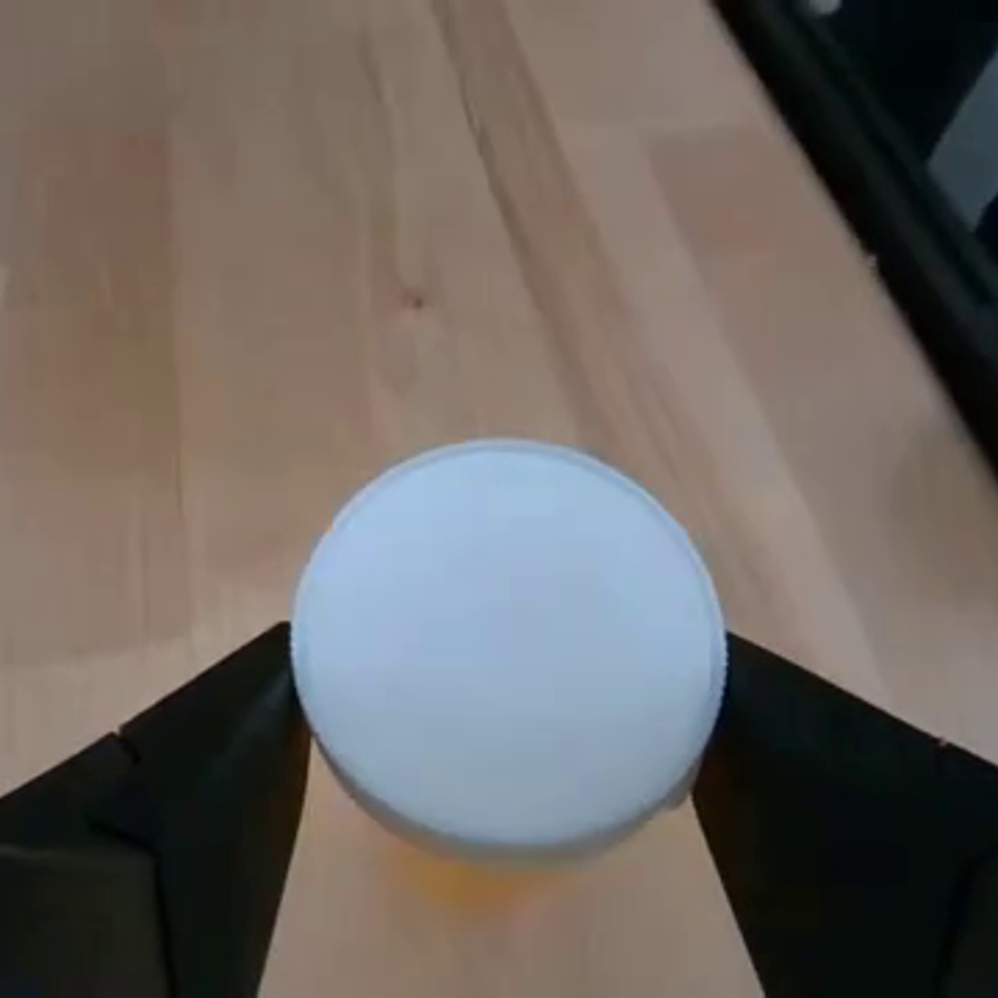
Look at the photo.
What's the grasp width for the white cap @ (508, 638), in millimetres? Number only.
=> 43
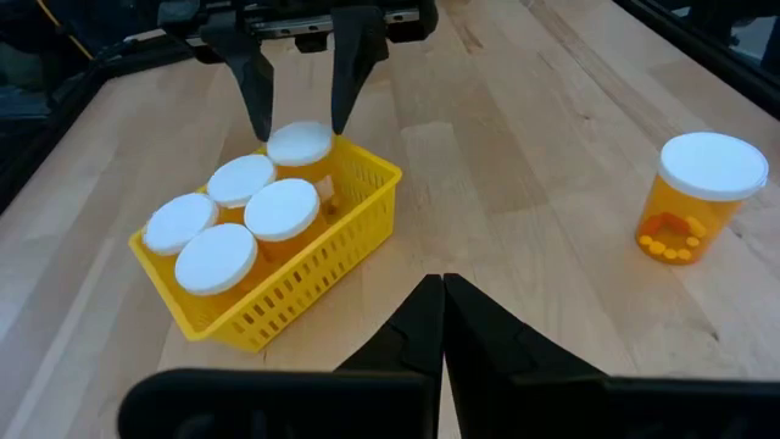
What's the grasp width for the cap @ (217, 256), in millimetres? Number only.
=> 43
